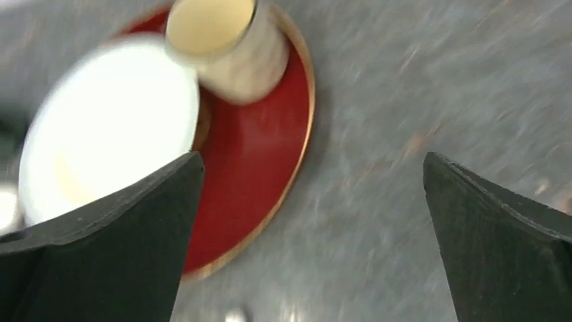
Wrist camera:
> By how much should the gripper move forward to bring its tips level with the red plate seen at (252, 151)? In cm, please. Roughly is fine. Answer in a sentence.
Depth-wise, along the approach, the red plate seen at (252, 151) lies in front of the fingers by 12 cm.
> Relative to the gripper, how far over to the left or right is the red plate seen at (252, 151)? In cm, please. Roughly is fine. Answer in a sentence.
The left/right displacement of the red plate seen at (252, 151) relative to the tool tip is 6 cm left.
